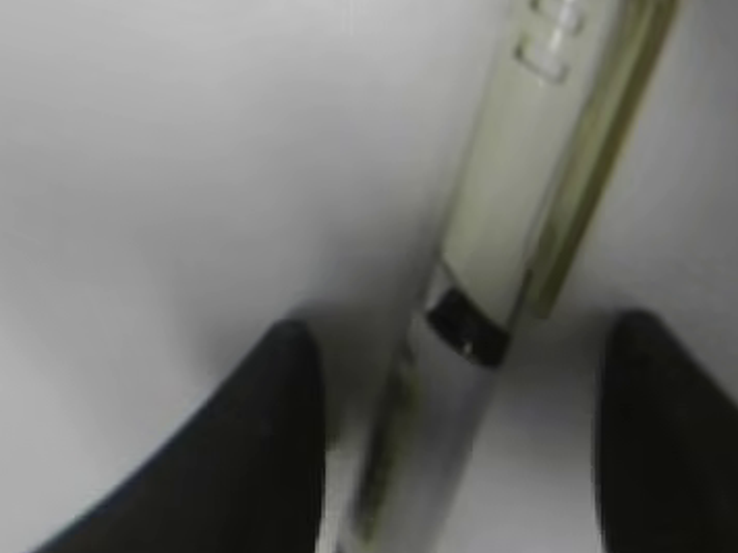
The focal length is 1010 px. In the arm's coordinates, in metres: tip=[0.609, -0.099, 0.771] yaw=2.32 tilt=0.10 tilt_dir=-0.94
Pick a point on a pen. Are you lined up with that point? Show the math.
Pen: pixel (473, 346)
Where the gripper would land: (467, 395)
Error right in the picture ≈ 0.002 m
Error up in the picture ≈ 0.013 m
Picture right, in the arm's axes = (cos(yaw), sin(yaw)) = (cos(2.32), sin(2.32)) = (-0.681, 0.732)
Picture up, in the arm's axes = (-sin(yaw), cos(yaw)) = (-0.732, -0.681)
Move = error right × picture right + error up × picture up = 0.002 × (-0.681, 0.732) + 0.013 × (-0.732, -0.681) = (-0.011, -0.007) m
New position = tip + move = (0.609, -0.099) + (-0.011, -0.007) = (0.598, -0.106) m
Distance to move = √((-0.011)² + (-0.007)²) = 0.013 m
Lined up (within 0.02 m)? 0.013 < 0.02, so yes
